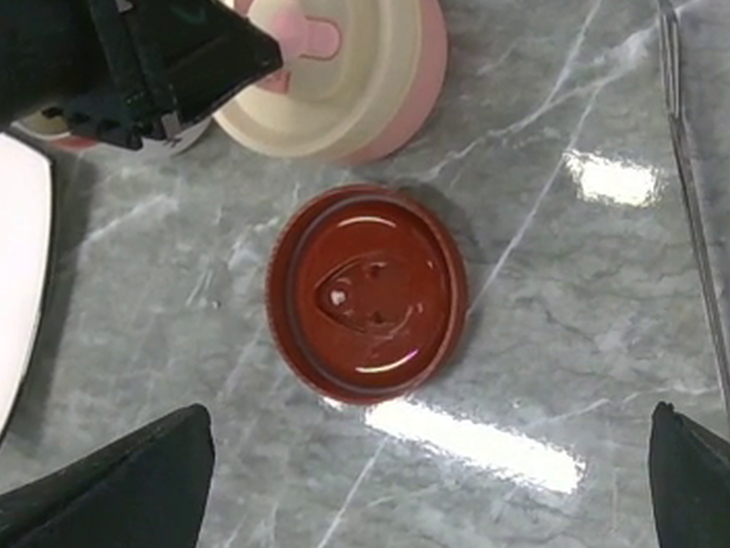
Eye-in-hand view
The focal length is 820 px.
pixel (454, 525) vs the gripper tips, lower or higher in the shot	lower
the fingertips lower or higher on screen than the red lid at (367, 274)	lower
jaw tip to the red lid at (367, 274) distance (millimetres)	298
